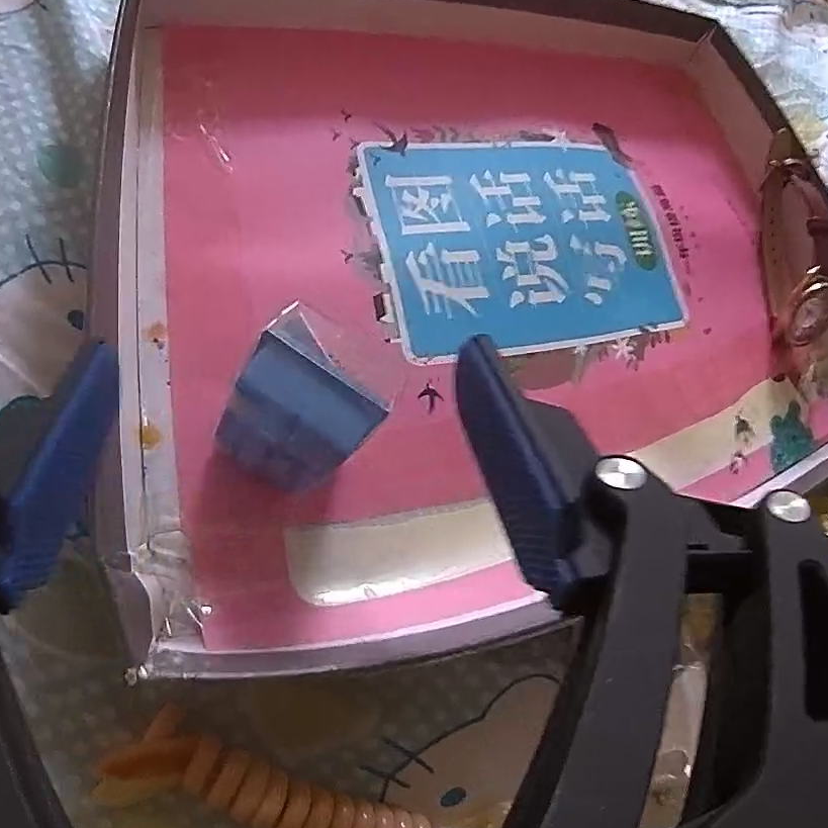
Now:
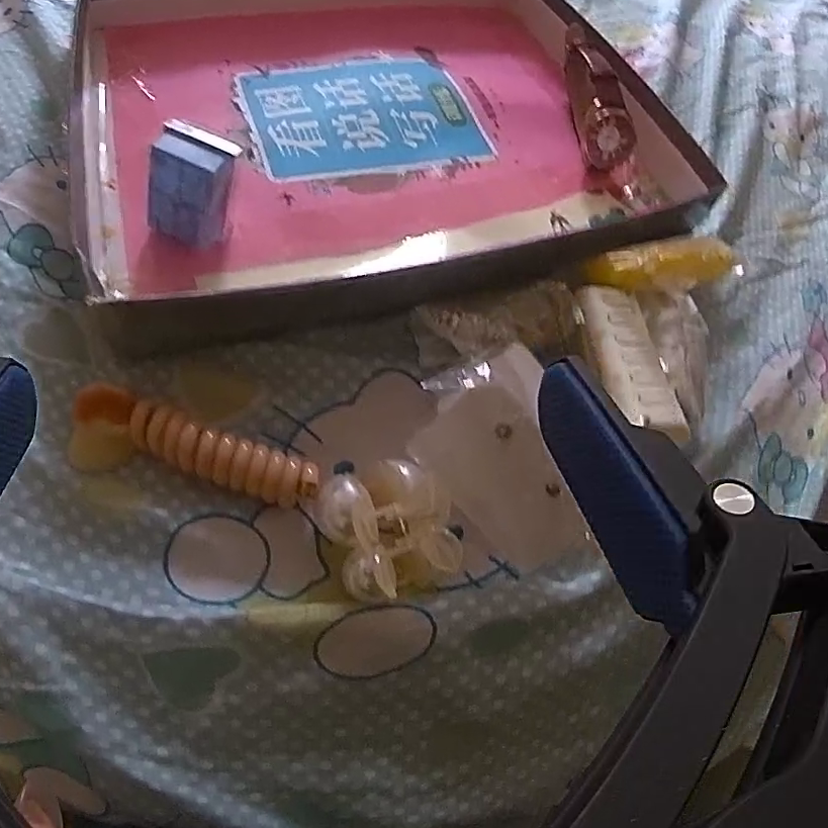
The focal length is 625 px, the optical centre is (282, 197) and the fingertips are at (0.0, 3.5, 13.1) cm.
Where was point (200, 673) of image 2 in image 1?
out of view
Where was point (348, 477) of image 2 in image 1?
out of view
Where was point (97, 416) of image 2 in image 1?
[138, 773]
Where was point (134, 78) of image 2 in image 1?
[204, 128]
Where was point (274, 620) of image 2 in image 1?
out of view
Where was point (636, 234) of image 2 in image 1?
out of view
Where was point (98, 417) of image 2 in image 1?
[140, 773]
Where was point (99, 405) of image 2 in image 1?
[142, 764]
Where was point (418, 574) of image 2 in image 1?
out of view
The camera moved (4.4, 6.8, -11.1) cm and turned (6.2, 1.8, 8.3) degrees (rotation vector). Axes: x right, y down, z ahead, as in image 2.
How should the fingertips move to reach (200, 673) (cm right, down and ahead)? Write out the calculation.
Same point in image 1: out of view, so can't triangulate
Estimated depth ≈ 14.6 cm
Right of the camera ≈ -2.5 cm
Down from the camera ≈ 14.3 cm
Offset = (right, down, depth) - fingertips = (-2.5, 14.3, 14.6) - (0.0, 3.5, 13.1) = (-2.5, 10.8, 1.5) cm
Between the fingers? no
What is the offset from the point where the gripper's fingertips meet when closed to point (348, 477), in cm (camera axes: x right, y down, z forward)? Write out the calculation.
Same point in image 1: out of view, so can't triangulate
Estimated depth ≈ 17.8 cm
Right of the camera ≈ 2.0 cm
Down from the camera ≈ 8.6 cm
Offset = (right, down, depth) - fingertips = (2.0, 8.6, 17.8) - (0.0, 3.5, 13.1) = (2.0, 5.1, 4.7) cm
Between the fingers? no
